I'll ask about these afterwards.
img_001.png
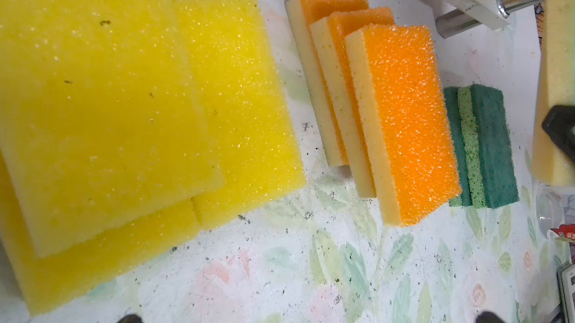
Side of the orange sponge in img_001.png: right.
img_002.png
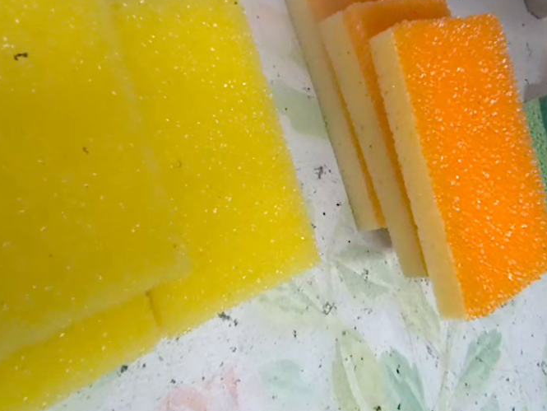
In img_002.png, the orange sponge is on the right.
